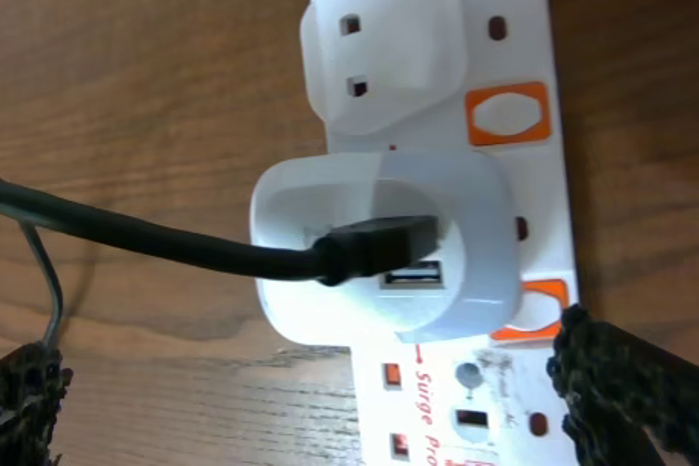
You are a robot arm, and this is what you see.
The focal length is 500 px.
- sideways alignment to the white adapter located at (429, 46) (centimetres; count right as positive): 4.0
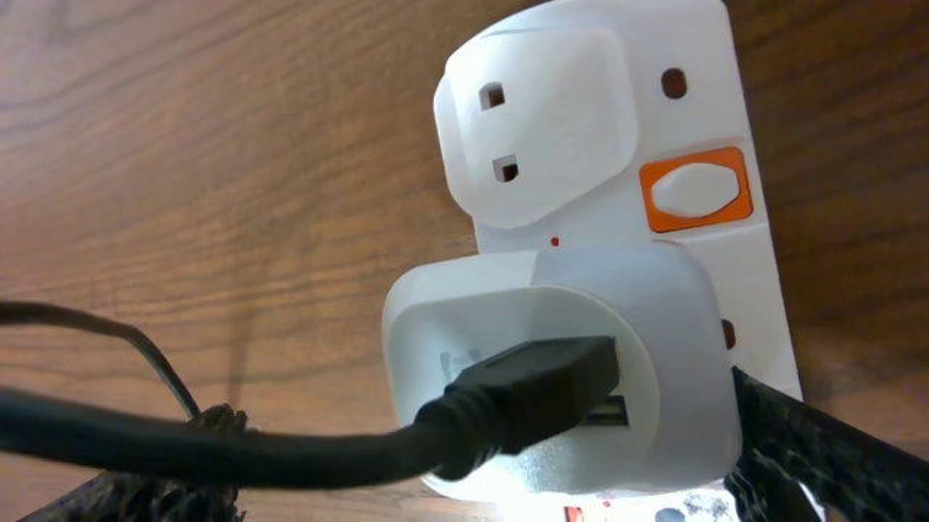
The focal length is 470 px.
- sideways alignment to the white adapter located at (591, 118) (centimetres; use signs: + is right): 2.9
